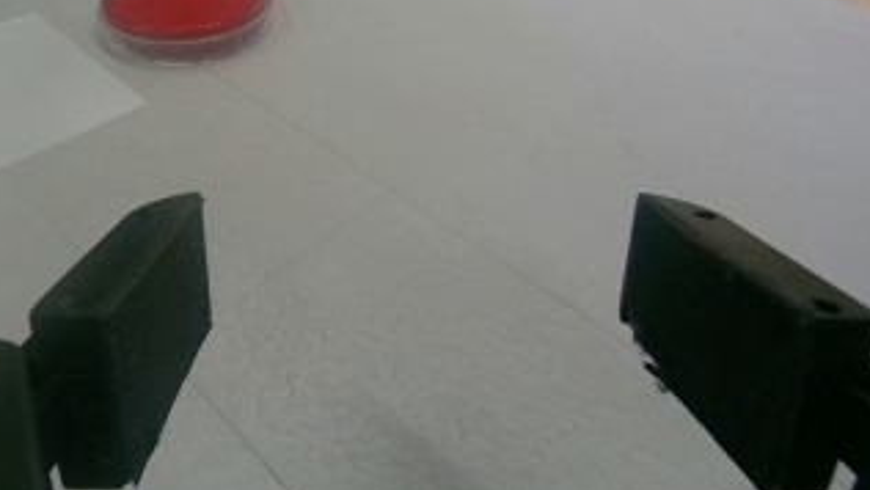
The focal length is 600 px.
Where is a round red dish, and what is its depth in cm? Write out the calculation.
Pixel: (183, 9)
Opposite edges: (103, 11), (265, 11)
Size in the image = 265 - 103 = 162 px
Real size ≈ 7.3 cm
Depth = focal length × real size / size in the image = 600 × 7.3 / 162 = 27.0 cm
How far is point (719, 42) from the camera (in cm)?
29.8
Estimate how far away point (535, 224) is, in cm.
19.9
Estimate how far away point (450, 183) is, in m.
0.213
